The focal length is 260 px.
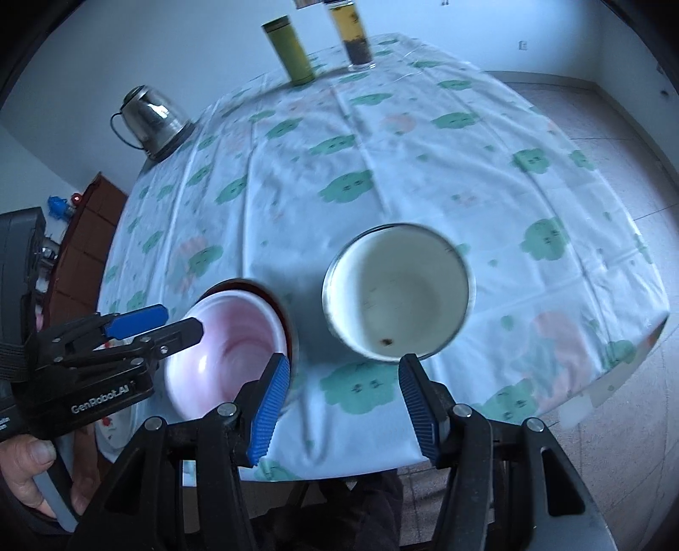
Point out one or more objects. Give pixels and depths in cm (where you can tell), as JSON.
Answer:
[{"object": "wooden cabinet", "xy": [85, 237]}, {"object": "pink bowl", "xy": [224, 347], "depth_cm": 23.3}, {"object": "cream bowl", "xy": [399, 296], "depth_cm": 22.4}]

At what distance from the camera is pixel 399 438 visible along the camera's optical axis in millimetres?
183

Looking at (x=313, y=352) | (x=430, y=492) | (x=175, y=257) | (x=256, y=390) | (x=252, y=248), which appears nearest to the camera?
(x=256, y=390)

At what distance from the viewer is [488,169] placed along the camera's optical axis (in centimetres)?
24.1

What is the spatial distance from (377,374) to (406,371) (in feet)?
0.367

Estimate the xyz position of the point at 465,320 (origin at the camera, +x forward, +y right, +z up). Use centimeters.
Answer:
(15.6, 8.0, -1.8)

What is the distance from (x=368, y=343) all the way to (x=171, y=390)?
6.88 inches

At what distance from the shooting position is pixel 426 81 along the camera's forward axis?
0.336 meters

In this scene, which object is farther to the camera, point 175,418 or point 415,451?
point 175,418

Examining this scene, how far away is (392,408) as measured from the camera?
193 mm

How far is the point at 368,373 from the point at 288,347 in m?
0.074

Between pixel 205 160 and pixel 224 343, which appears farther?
pixel 205 160

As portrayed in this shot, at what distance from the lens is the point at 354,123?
1.085 feet

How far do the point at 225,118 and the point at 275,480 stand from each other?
71.9 cm

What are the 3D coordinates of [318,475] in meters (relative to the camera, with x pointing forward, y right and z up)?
(0.187, -0.021, -0.161)

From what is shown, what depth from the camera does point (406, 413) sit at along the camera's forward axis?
188 mm

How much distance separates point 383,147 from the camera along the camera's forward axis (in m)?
0.294

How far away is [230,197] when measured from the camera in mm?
347
